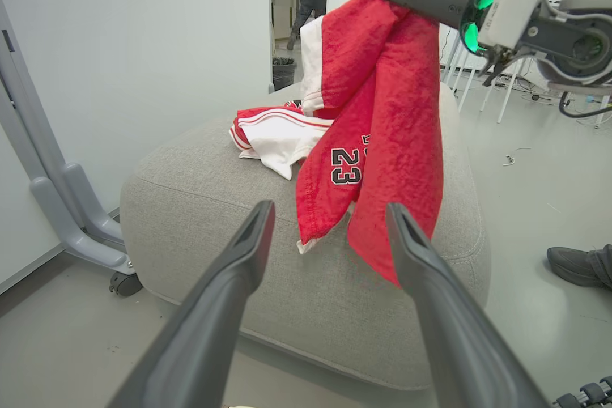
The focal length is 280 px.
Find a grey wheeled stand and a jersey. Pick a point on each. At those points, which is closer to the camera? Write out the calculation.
Grey wheeled stand: at (72, 226), depth ≈ 59.2 cm
Jersey: at (395, 113), depth ≈ 24.0 cm
Comparison: 24.0 < 59.2
Closer to the camera: jersey
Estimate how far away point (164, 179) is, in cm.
38.8
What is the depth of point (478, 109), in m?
2.171
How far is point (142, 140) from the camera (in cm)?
74.7
